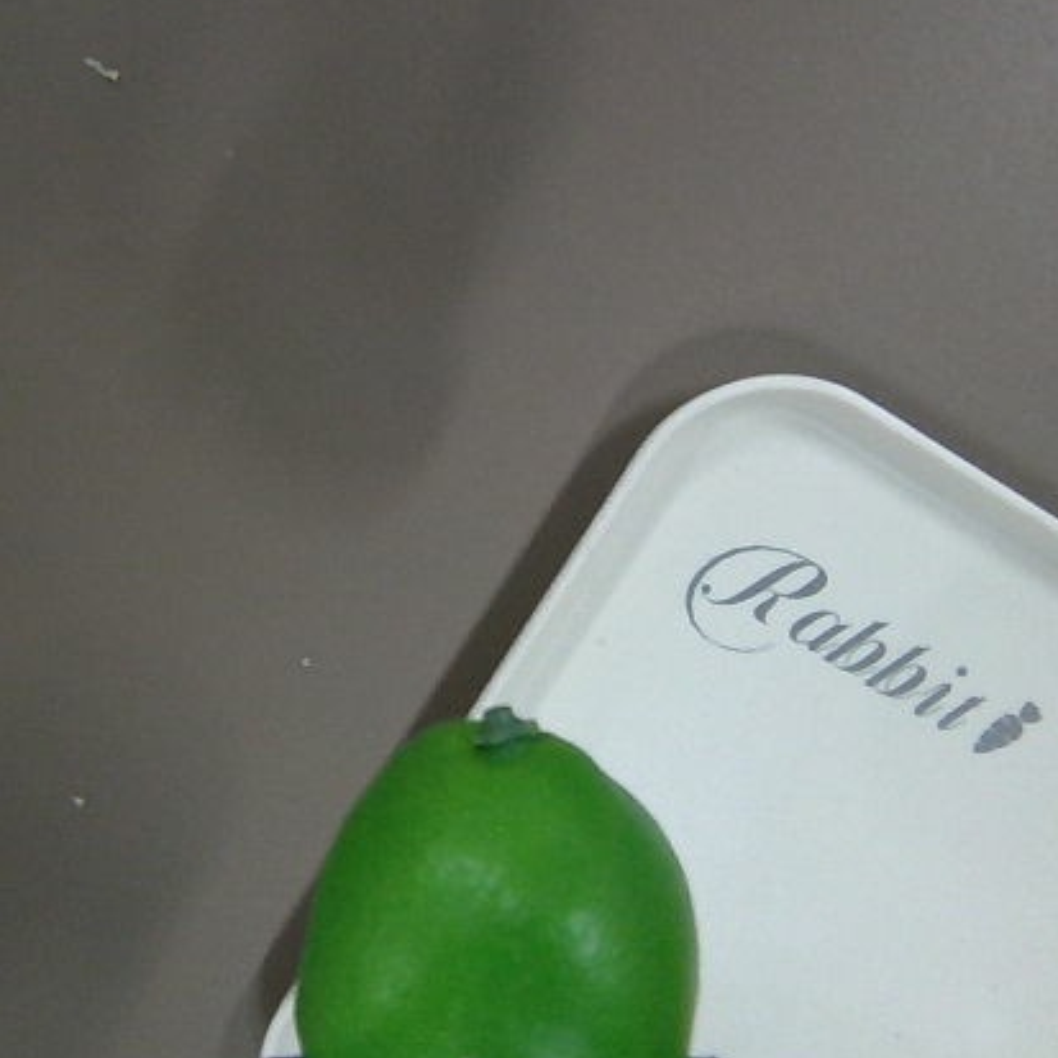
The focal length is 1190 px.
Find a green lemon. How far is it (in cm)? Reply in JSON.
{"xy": [500, 938], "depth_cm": 14.1}
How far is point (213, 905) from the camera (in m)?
0.287
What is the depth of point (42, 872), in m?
0.285
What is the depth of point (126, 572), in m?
0.274
